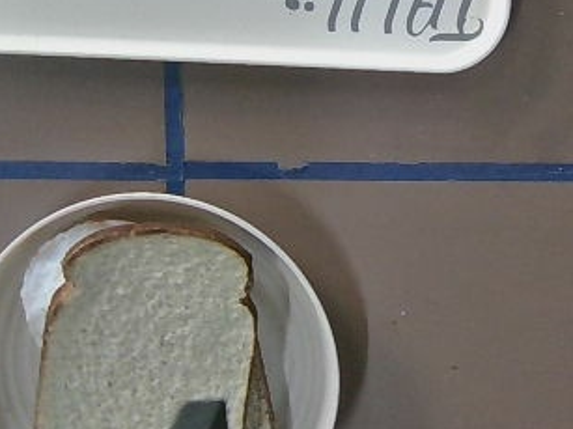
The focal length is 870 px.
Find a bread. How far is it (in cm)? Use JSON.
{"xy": [152, 323], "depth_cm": 43.2}
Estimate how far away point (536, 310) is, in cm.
46.9
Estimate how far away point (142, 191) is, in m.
0.466
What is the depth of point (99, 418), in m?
0.437
